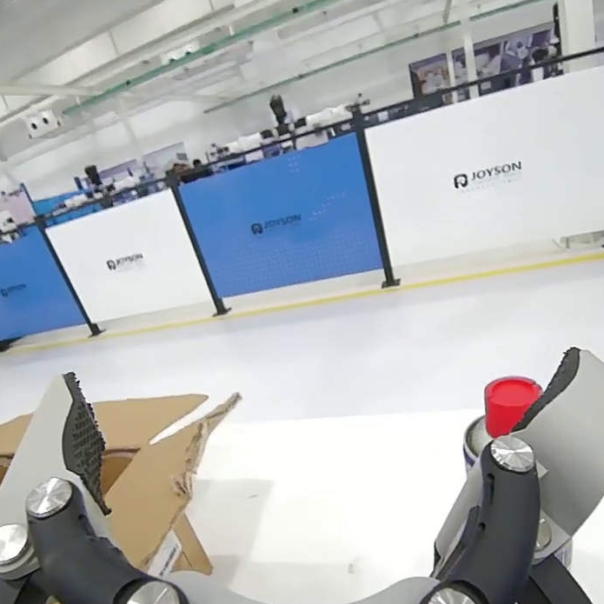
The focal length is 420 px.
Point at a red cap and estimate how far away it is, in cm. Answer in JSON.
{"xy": [510, 397], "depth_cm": 24.0}
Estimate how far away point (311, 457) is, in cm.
54.2
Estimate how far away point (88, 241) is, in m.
3.580
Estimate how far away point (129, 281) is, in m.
3.649
